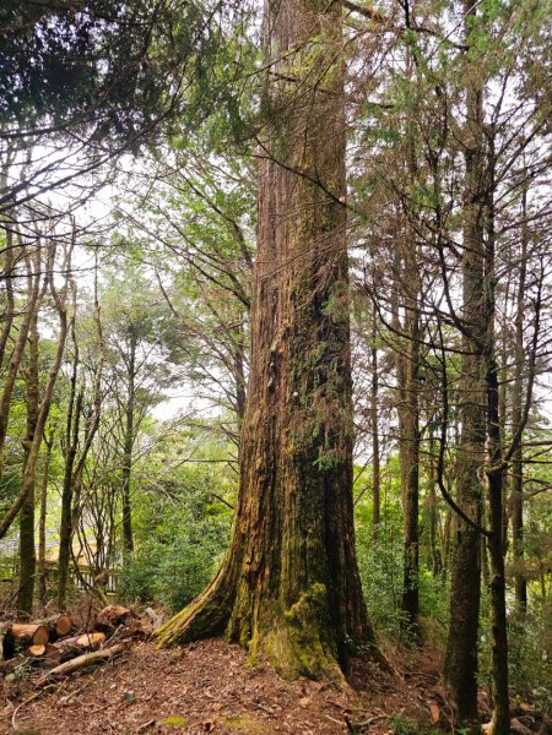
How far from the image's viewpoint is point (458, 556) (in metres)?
4.34

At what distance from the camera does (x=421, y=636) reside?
20.3 ft

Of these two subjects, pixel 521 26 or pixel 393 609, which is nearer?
pixel 521 26

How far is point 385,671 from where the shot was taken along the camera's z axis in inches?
157

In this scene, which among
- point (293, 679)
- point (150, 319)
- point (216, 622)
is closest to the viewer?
point (293, 679)

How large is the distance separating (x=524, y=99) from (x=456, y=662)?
4.82 metres

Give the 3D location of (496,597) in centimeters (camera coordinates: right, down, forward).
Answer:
(151, 158, 292)

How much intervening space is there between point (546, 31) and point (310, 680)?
459 centimetres

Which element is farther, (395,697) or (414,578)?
(414,578)

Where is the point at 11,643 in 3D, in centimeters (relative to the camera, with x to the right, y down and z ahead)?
(-269, 282, 433)

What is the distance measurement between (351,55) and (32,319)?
15.5 ft

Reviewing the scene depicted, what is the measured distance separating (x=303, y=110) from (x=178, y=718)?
4.51 metres

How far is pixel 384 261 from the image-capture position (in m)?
2.81

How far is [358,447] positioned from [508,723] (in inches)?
92.3

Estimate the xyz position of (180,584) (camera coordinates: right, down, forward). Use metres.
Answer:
(-1.30, 2.97, 5.79)

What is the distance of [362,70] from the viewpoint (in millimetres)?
2863

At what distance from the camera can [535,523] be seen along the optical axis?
8.04 metres

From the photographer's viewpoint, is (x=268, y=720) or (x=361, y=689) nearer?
(x=268, y=720)

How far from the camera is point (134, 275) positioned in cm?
1100

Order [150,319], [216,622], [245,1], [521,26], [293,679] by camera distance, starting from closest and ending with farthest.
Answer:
[521,26] → [245,1] → [293,679] → [216,622] → [150,319]

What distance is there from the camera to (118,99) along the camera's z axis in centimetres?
239

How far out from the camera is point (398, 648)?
516 centimetres

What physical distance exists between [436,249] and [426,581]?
6579mm
